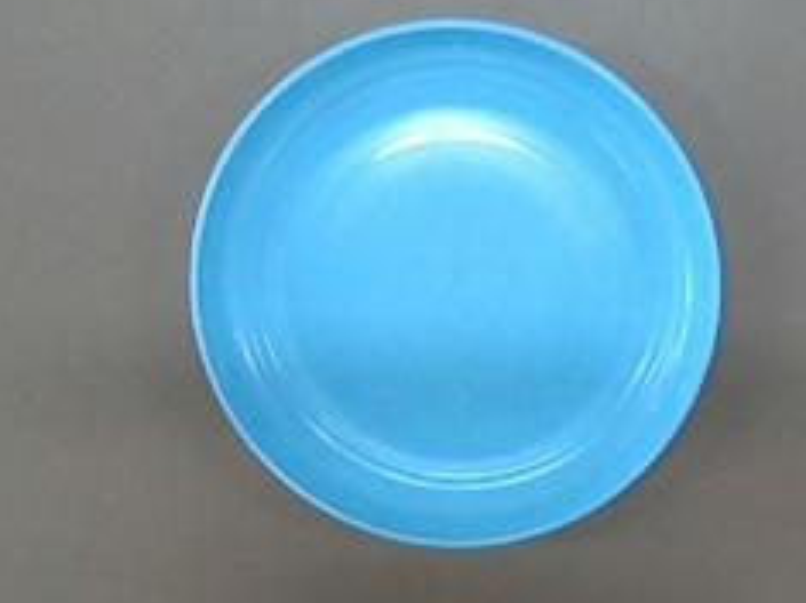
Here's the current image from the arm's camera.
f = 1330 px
- object width the blue plate: 19.5 cm
- the blue plate camera depth: 51.1 cm
